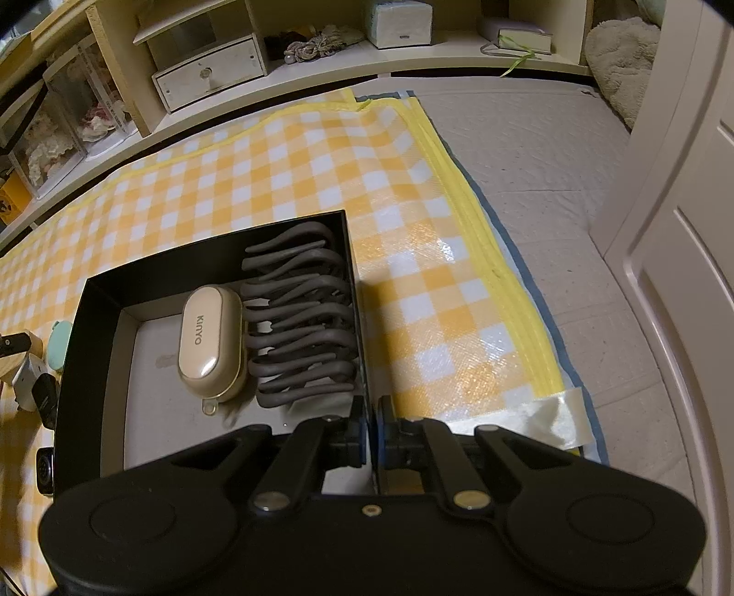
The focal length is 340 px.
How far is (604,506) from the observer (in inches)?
1.82

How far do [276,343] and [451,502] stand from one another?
0.463ft

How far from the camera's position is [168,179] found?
30.9cm

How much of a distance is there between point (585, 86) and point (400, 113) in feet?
1.287

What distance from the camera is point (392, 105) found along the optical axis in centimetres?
28.5

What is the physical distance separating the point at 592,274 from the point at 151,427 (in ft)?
1.225

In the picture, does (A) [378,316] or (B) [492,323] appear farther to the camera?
(A) [378,316]

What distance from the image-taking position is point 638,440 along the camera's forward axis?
0.181 metres

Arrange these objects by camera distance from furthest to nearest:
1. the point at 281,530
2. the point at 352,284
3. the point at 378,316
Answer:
the point at 378,316, the point at 352,284, the point at 281,530

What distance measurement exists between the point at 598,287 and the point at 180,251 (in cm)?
31.8

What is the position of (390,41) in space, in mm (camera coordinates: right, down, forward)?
(23, -433, 407)

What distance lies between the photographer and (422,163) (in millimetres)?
264

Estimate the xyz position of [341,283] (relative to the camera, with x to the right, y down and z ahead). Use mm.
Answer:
(-18, -18, 180)

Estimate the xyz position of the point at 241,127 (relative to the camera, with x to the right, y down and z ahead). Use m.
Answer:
(-0.158, -0.222, 0.334)

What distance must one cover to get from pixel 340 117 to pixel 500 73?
304 mm

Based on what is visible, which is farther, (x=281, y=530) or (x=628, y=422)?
(x=628, y=422)

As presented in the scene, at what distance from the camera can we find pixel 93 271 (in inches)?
10.44

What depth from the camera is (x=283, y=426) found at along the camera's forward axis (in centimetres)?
19.8

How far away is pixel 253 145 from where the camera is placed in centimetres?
31.0

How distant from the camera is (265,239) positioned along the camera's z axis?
191mm

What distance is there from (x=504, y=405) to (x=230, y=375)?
6.16 inches

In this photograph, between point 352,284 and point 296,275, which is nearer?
point 352,284

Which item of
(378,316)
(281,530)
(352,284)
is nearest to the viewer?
(281,530)
